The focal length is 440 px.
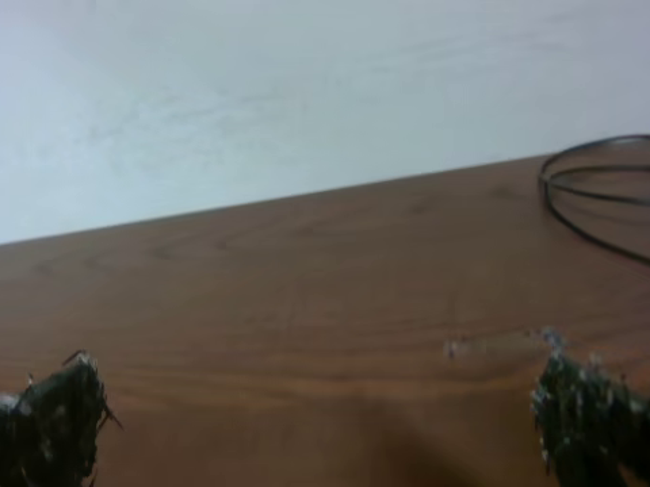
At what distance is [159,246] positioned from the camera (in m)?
0.583

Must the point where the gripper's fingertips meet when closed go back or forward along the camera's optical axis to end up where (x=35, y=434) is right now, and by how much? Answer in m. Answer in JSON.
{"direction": "back", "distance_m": 0.021}

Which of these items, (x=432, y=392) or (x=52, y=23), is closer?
(x=432, y=392)

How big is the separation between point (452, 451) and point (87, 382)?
0.748 feet

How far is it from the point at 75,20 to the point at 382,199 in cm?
44.3

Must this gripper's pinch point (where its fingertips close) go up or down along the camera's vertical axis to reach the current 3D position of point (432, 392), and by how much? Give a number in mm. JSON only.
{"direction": "down", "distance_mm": 65}

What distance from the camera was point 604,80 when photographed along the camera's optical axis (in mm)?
492

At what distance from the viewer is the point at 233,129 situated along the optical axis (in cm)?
57.6

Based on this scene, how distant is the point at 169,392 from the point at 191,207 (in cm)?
35.6

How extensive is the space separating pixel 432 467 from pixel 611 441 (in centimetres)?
20.7

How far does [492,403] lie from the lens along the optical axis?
0.910ft

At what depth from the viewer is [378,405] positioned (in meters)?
0.296

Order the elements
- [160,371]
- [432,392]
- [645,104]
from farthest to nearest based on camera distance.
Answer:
[645,104] > [160,371] > [432,392]

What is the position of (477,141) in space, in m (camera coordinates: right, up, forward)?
(0.187, 0.126, 0.546)

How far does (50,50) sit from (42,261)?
29.5 cm

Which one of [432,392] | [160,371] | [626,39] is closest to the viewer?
[432,392]

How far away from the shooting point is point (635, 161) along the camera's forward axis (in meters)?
0.482

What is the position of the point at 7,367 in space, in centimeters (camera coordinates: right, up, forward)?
(-32.0, -12.5, 42.8)

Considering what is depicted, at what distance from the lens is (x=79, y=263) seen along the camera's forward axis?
600mm

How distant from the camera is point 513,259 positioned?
0.393 metres

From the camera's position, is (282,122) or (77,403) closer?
(77,403)

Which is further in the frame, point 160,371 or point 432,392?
point 160,371

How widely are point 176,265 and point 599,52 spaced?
0.531m

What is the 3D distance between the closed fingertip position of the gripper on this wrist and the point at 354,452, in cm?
20.0

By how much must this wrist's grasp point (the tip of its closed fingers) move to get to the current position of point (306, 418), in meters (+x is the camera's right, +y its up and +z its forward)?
(-0.009, -0.085, 0.204)

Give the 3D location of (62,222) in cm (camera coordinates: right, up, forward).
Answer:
(-42.8, 3.4, 69.7)

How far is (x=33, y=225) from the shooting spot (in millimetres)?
709
